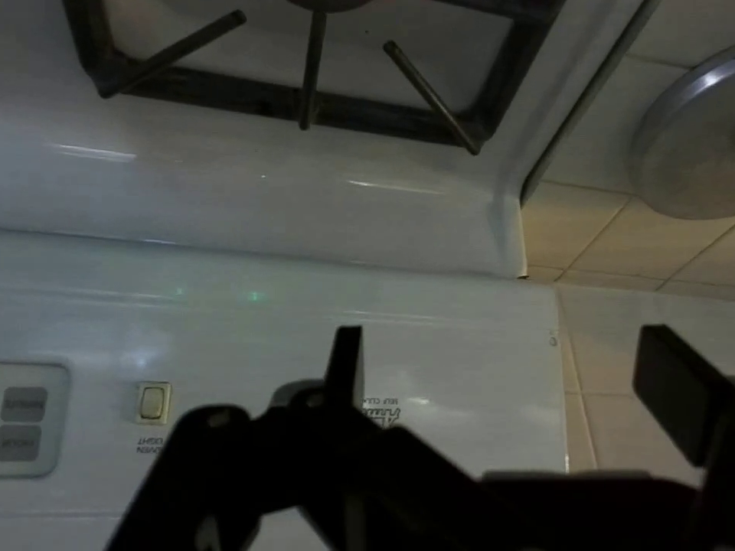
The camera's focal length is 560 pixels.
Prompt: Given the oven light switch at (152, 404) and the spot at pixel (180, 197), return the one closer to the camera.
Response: oven light switch at (152, 404)

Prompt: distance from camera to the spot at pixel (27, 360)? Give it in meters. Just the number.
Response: 0.286

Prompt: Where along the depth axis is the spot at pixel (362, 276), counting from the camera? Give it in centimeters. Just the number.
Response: 33.2

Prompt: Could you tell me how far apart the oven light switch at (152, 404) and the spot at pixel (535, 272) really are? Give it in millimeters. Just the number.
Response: 367

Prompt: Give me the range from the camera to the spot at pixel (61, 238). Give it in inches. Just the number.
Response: 12.2

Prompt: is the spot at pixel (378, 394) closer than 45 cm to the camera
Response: yes

